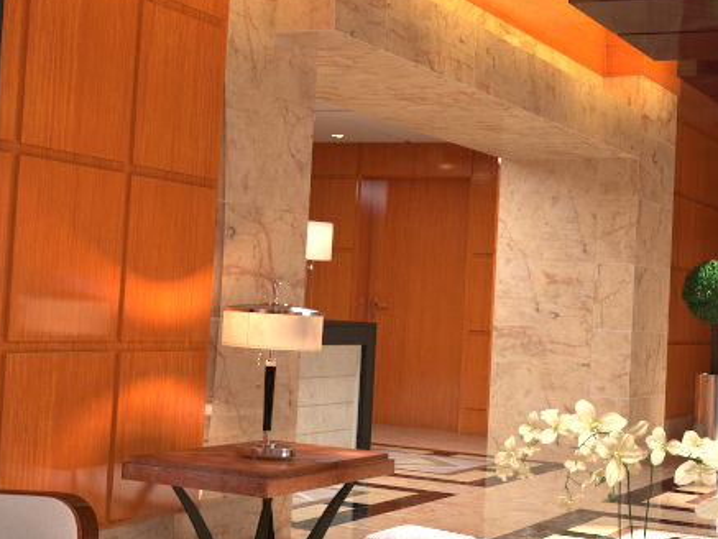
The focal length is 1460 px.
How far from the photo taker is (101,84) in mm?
6279

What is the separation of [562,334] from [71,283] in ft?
25.8

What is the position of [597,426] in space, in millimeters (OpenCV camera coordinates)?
(610, 401, 3793)

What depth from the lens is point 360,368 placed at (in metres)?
12.5

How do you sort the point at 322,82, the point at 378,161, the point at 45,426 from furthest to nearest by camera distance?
the point at 378,161 > the point at 322,82 > the point at 45,426

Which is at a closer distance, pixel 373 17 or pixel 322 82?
pixel 373 17

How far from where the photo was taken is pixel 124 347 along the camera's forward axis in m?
6.56

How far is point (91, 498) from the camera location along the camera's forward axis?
6.36 m

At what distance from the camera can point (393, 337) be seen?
15.9 metres

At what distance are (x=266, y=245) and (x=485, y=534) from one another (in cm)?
228

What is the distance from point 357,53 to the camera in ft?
27.2

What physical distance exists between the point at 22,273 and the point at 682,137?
1133 cm

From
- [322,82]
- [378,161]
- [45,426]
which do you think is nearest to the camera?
[45,426]

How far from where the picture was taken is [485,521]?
363 inches

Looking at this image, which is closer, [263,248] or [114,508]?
[114,508]

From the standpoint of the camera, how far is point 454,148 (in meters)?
15.3

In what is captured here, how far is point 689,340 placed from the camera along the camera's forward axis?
16621 mm

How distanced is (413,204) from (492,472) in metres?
4.59

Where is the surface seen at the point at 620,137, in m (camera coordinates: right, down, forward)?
(2.23, -1.14, 12.56)

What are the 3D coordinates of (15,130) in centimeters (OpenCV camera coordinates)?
(-139, -56, 580)

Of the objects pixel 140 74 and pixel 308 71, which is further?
pixel 308 71

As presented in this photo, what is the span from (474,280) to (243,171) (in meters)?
7.88

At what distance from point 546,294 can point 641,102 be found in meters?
1.94
